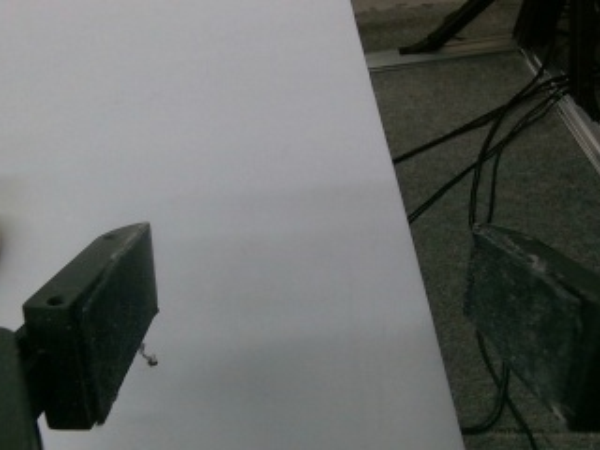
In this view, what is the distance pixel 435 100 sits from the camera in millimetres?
1178

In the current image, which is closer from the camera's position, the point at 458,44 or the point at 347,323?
the point at 347,323

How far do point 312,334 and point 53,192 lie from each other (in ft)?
0.399

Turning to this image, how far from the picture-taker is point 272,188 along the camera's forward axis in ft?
0.484

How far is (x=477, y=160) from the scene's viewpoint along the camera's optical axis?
1.034m

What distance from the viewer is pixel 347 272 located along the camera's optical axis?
12.5 centimetres

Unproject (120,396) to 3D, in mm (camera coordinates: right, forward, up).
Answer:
(-50, 110, -48)

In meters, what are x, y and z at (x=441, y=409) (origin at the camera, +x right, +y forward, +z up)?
(0.035, 0.102, -0.045)

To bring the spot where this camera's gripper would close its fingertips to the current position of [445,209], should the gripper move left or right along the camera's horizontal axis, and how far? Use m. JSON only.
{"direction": "right", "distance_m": 0.329}

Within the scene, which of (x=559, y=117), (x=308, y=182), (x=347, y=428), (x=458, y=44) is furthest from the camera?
(x=458, y=44)

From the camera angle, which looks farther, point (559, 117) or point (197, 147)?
point (559, 117)

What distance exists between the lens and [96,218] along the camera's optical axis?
149 mm

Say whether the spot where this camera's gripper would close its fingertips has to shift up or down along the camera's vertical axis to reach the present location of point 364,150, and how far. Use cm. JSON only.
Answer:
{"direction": "up", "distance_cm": 3.4}

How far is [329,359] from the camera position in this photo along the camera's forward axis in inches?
4.37

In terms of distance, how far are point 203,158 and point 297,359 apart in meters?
0.088

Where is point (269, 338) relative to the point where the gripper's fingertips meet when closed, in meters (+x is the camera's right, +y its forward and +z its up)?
(-0.011, 0.003, -0.026)

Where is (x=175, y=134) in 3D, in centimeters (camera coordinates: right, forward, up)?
(-5.3, 17.1, 3.9)

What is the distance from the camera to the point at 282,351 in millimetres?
113

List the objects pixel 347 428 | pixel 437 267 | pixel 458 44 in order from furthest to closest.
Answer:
pixel 458 44
pixel 437 267
pixel 347 428

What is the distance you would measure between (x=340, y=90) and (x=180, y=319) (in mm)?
113

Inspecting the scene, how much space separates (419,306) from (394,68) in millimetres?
1300

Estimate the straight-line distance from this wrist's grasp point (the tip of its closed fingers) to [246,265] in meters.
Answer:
0.027

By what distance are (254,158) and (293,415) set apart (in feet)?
0.305

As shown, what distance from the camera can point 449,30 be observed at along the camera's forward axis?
1209mm

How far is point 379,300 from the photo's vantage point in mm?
119

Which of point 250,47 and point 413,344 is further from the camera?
point 250,47
